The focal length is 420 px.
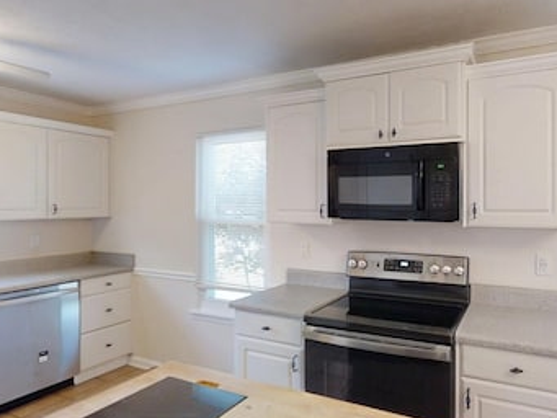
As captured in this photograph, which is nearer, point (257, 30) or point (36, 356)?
point (257, 30)

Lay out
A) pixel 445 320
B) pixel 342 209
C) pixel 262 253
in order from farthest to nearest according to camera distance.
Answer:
pixel 262 253, pixel 342 209, pixel 445 320

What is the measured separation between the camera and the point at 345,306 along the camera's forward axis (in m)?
2.39

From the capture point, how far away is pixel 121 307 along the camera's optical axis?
4.01m

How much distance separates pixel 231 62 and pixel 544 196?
6.86 feet

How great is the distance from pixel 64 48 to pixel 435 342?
105 inches

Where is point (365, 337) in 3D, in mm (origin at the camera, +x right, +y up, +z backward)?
(434, -622, -2004)

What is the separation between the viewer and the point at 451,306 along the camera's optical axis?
227 cm

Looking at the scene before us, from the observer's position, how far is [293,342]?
232 centimetres

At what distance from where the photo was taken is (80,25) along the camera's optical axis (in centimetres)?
236

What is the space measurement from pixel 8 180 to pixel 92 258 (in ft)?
3.67

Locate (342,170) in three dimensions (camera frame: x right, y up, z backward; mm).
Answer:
(393, 227, -2438)

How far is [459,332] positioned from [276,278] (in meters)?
1.54

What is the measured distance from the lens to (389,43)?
238 cm

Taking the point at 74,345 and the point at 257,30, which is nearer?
the point at 257,30

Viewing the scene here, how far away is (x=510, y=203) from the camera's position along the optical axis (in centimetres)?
199

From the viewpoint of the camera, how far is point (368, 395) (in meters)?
1.99

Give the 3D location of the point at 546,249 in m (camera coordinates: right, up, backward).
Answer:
(1.47, -0.22, -2.11)

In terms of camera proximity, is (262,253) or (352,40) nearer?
(352,40)

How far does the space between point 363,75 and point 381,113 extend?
0.80 ft

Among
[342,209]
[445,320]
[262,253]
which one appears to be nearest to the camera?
[445,320]

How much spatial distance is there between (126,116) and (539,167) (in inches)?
140

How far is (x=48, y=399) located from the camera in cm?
349
